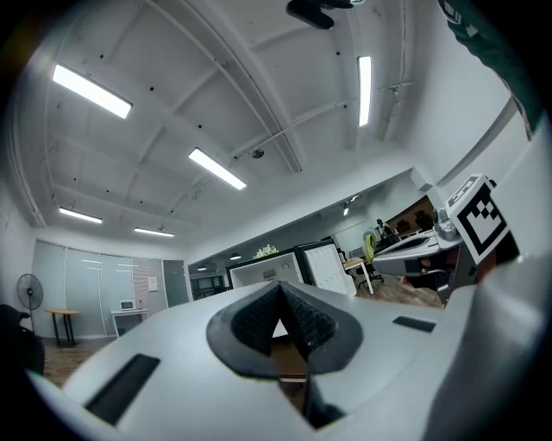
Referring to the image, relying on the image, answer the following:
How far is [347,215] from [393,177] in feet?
6.69

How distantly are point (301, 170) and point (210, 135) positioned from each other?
2.26 meters

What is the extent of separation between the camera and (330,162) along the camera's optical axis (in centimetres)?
303.3

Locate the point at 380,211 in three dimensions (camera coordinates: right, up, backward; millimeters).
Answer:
(3660, 293, -3816)

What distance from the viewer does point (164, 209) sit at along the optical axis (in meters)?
3.27

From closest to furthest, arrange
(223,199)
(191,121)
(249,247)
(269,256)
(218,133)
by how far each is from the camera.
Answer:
(269,256), (191,121), (218,133), (223,199), (249,247)

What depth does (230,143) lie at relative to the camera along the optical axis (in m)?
2.27

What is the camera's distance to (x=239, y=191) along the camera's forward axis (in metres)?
3.71

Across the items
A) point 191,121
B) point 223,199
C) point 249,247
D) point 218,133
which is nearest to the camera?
point 191,121

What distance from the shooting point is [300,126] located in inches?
87.49

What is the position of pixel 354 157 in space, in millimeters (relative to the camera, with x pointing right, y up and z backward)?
(2011, 1599, -2825)

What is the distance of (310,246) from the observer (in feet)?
2.26

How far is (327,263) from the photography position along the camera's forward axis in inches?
28.56

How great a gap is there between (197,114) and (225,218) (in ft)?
9.48

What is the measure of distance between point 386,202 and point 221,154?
5.27 metres

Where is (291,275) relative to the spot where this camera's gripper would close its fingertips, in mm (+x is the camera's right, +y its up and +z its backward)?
(100, -319, -718)

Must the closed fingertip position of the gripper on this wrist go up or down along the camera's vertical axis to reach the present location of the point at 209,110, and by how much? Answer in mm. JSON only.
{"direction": "up", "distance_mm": 1805}

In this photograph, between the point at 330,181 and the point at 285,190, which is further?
the point at 285,190

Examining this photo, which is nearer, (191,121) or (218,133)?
(191,121)

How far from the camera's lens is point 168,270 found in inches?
139.77

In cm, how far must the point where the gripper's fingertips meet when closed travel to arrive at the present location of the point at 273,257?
59.3

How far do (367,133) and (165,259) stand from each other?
7091 millimetres

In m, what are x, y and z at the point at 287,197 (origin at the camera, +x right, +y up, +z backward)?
(0.305, 0.574, -3.314)

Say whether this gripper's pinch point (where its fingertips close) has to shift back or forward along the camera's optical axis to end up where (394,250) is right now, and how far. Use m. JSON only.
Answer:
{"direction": "forward", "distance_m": 0.057}

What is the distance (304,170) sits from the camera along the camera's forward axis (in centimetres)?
324.5

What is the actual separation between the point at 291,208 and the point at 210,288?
4173 millimetres
